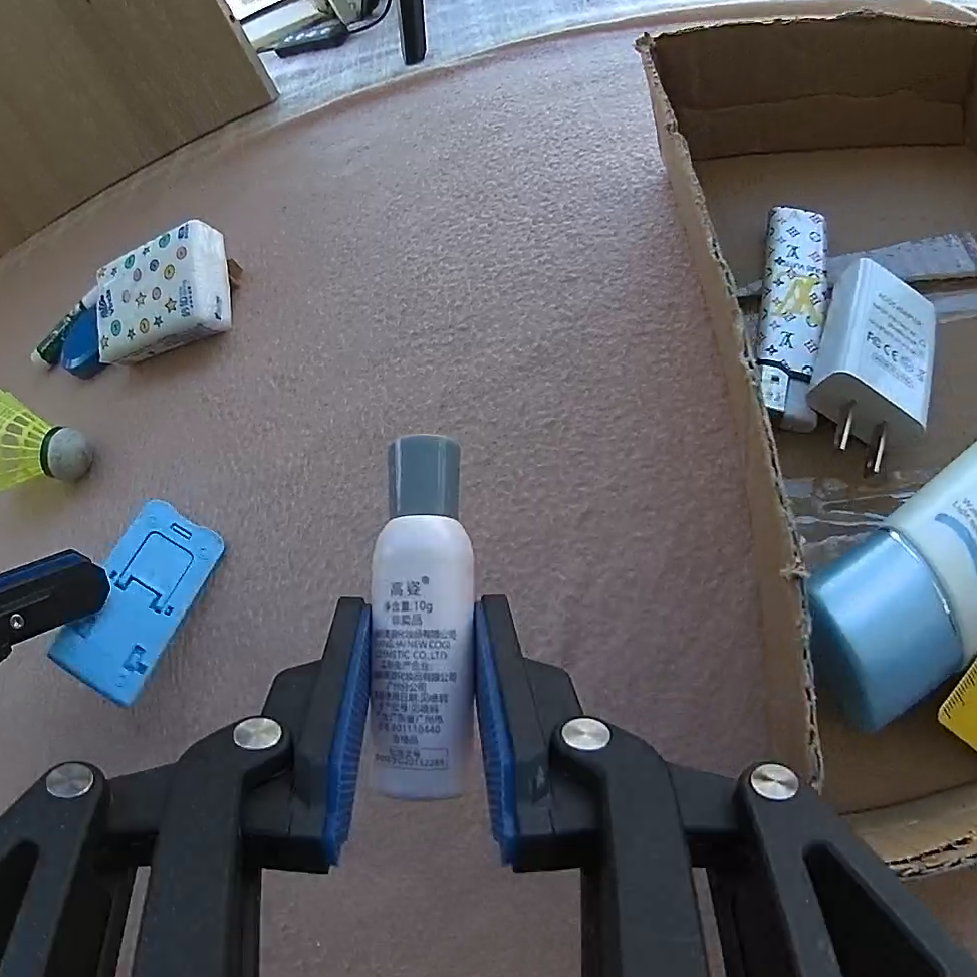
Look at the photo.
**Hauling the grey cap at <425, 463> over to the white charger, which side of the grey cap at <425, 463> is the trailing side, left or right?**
left

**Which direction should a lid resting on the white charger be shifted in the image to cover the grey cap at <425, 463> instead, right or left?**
left

